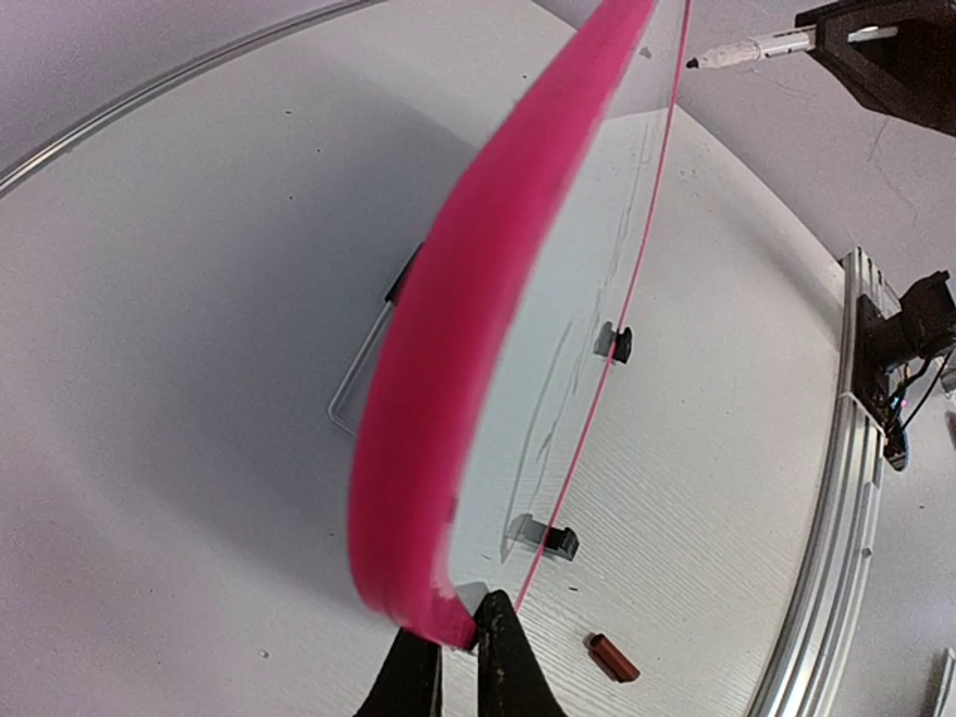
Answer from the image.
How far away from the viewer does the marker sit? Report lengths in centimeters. 15.0 centimeters
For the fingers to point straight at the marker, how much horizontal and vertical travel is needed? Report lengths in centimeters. Right: 13.3 centimeters; up: 13.6 centimeters
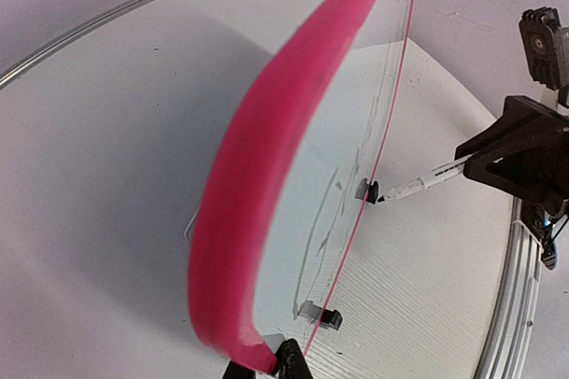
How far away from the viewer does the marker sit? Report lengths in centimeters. 19.5 centimeters
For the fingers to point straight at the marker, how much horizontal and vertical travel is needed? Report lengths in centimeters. Right: 12.4 centimeters; up: 1.5 centimeters
